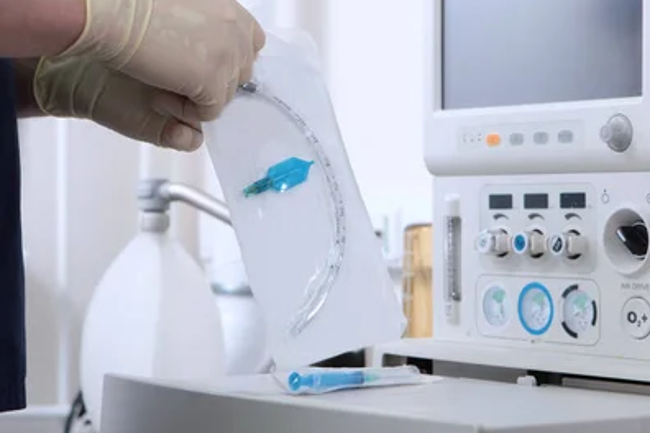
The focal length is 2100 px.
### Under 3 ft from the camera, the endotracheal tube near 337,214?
nope

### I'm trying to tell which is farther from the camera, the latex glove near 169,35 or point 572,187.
point 572,187

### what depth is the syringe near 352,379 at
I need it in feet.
6.4 ft

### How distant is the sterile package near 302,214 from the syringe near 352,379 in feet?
0.5 ft

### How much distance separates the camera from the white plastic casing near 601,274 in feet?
6.9 ft

